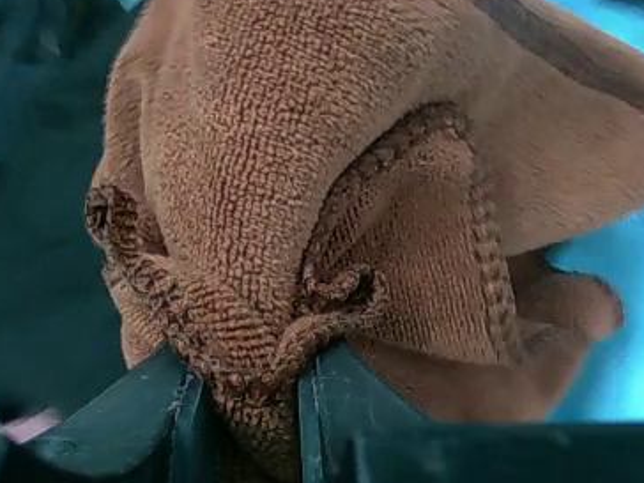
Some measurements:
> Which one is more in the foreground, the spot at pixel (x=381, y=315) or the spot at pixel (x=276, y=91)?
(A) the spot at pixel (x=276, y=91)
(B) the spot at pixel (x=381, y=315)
A
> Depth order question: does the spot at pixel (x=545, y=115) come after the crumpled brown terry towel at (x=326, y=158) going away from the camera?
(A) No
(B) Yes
B
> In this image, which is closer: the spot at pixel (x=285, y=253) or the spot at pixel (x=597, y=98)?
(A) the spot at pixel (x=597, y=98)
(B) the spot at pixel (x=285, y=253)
B
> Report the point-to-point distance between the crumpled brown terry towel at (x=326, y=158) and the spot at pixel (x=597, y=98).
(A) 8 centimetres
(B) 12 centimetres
A
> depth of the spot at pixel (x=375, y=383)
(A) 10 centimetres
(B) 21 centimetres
A
